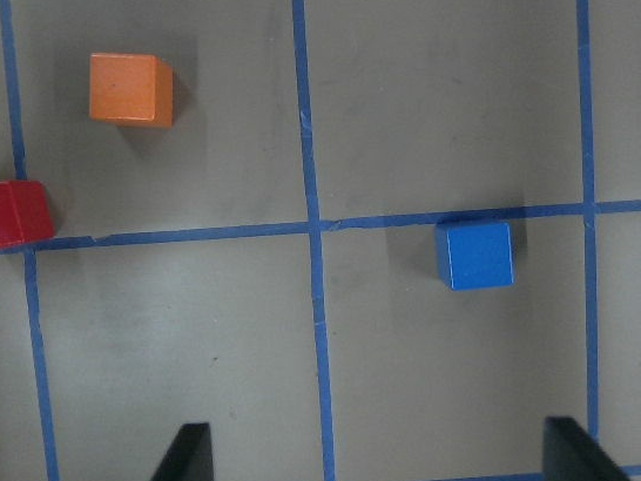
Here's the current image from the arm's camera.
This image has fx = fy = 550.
How much distance separates the camera from the spot at x=520, y=192?
A: 30.1in B: 18.2in
=> B
What's the range from the camera to the spot at x=635, y=261?
A: 18.4in B: 34.3in
=> A
Give the depth of the spot at x=550, y=157 relative to the camera.
A: 9.3in B: 18.1in
=> B
Range to the spot at x=42, y=95?
A: 10.2in B: 18.1in
=> B
How far back from the lens is the spot at x=36, y=334?
A: 9.7in B: 18.8in
=> B
How far off is the spot at x=371, y=72 from whoever took this picture?
A: 31.3in B: 54.6in C: 17.9in D: 95.4in
=> C
Q: distance between the spot at x=371, y=72 and the spot at x=36, y=334?
A: 30.7in B: 6.7in C: 14.4in D: 65.4in
=> C
